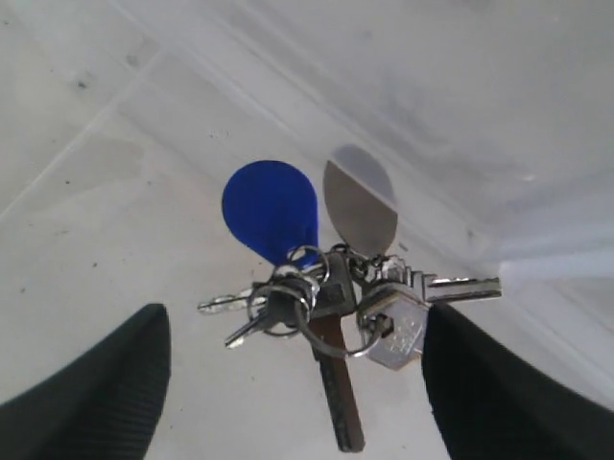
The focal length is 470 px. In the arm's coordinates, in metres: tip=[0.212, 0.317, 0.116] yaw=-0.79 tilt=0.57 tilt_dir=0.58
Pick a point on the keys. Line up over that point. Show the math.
Keys: pixel (326, 287)
Going straight down, the gripper lands at: (291, 328)
Gap right in the image ≈ 0.012 m
Gap up in the image ≈ 0.012 m
Image right, in the arm's axes = (cos(yaw), sin(yaw)) = (cos(-0.79), sin(-0.79)) = (0.704, -0.710)
Image up, in the arm's axes = (-sin(yaw), cos(yaw)) = (0.710, 0.704)
Move = gap right × image right + gap up × image up = 0.012 × (0.704, -0.710) + 0.012 × (0.710, 0.704) = (0.017, 0.000) m
New position = tip + move = (0.212, 0.317) + (0.017, 0.000) = (0.229, 0.317) m
Length of the move = √(0.017² + 0.000²) = 0.017 m
Already lined up (within 0.02 m)? 0.017 < 0.02, so yes
